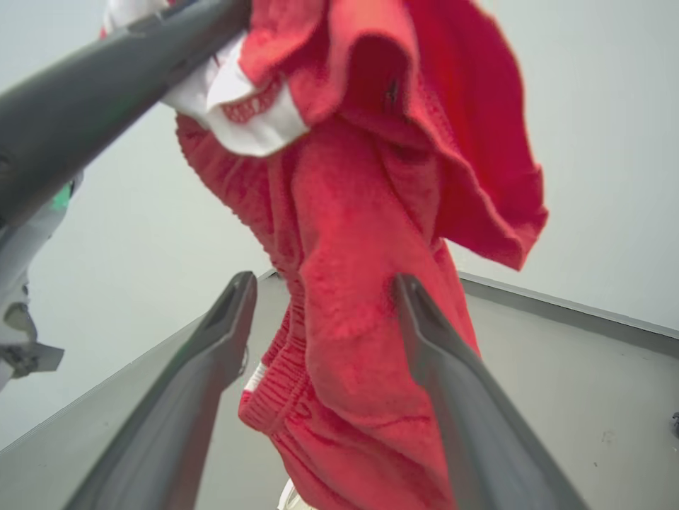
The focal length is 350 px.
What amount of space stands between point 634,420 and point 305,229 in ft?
2.56

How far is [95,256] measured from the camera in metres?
0.63

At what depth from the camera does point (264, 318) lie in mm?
882

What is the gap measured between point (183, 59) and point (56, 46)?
2.109 feet

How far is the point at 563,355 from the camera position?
0.75 meters

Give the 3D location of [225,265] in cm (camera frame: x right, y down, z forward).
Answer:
(-29.1, 2.6, 87.2)

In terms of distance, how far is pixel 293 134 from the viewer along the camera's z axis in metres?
0.09

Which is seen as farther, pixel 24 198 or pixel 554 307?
pixel 554 307

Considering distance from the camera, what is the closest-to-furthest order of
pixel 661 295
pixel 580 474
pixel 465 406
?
pixel 465 406, pixel 580 474, pixel 661 295

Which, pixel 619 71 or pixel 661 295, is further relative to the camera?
pixel 661 295

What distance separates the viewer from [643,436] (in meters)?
0.59

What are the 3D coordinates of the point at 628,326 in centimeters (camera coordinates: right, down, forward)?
(57.9, 14.3, 72.7)

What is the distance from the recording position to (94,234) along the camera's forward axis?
612mm

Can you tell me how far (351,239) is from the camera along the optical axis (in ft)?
0.36

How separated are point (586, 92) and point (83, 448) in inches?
44.05

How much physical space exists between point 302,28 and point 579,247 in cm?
79.4

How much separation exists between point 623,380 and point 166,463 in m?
0.87

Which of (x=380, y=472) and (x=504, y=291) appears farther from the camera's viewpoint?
(x=504, y=291)

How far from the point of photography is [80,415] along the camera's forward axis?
0.69 m

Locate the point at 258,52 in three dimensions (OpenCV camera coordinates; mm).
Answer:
(-20, -51, 85)

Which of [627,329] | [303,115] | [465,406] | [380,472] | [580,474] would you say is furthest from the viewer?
[627,329]

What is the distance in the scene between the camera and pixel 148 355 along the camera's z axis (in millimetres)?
822

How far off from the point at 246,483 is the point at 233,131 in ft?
2.16
